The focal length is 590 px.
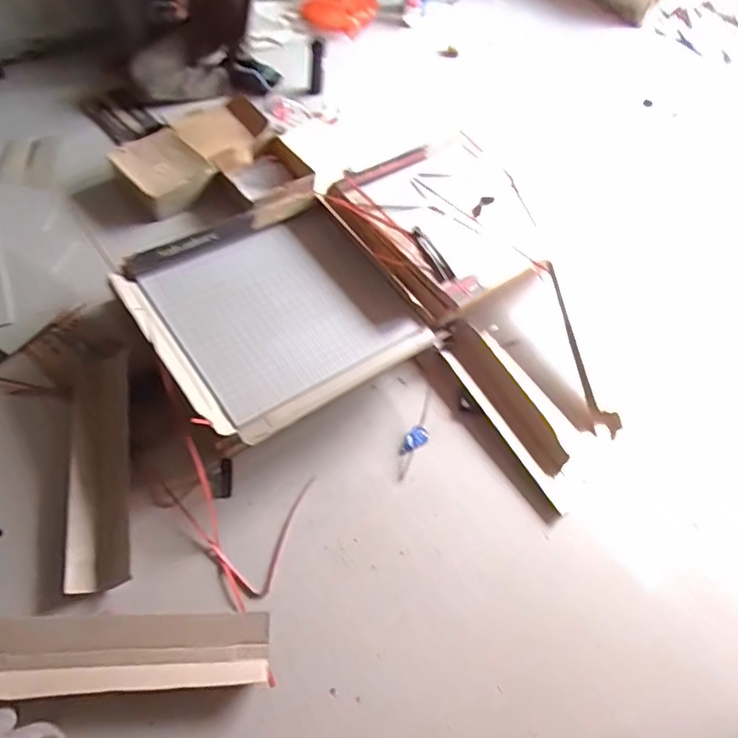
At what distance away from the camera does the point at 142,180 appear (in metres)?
1.871

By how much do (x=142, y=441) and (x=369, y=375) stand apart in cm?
56.6

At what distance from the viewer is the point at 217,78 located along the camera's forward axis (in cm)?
233.8

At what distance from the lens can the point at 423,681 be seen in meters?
1.263

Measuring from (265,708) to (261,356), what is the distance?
78.0 cm

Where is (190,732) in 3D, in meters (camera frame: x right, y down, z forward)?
(-0.346, 0.705, 1.139)

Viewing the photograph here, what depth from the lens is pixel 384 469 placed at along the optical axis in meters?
1.480

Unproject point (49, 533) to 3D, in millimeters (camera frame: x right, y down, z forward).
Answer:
(-706, 364, 1299)

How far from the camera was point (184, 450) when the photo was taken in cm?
138.2

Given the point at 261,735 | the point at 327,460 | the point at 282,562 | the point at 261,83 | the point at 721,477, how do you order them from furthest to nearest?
the point at 261,83 > the point at 721,477 > the point at 327,460 > the point at 282,562 > the point at 261,735

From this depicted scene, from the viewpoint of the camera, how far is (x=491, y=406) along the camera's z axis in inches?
62.66

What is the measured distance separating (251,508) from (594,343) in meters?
1.115

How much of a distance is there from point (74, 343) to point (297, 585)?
32.88 inches

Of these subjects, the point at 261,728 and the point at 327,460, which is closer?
the point at 261,728

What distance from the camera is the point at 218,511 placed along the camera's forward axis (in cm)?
138.3

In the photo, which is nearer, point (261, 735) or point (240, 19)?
point (261, 735)

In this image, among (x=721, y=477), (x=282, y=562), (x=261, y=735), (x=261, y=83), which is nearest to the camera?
(x=261, y=735)

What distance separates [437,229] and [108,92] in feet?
4.292

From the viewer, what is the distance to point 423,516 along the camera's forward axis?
1452mm

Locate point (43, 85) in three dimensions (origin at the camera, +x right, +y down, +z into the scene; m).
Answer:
(-1.132, -0.989, 2.049)

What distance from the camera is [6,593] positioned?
1.230 m

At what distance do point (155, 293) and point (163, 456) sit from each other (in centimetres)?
46.0

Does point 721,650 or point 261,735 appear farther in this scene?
point 721,650
